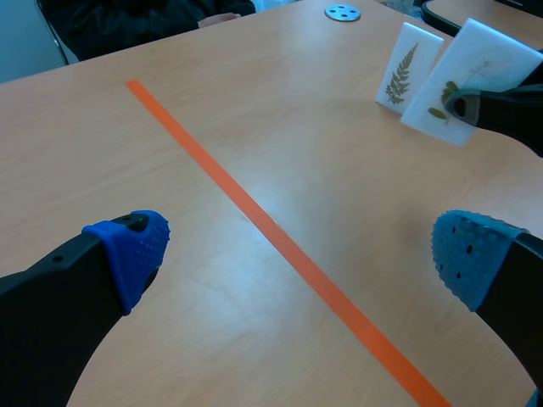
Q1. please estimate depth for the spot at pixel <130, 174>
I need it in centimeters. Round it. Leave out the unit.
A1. 39

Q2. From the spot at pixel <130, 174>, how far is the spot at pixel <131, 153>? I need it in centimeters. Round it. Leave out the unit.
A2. 3

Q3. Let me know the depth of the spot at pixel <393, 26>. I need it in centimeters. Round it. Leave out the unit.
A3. 66

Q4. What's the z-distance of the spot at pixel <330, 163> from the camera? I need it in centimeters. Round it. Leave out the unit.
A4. 42

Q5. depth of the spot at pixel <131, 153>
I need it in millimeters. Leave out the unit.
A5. 408

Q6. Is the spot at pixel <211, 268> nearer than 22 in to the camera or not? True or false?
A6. True.

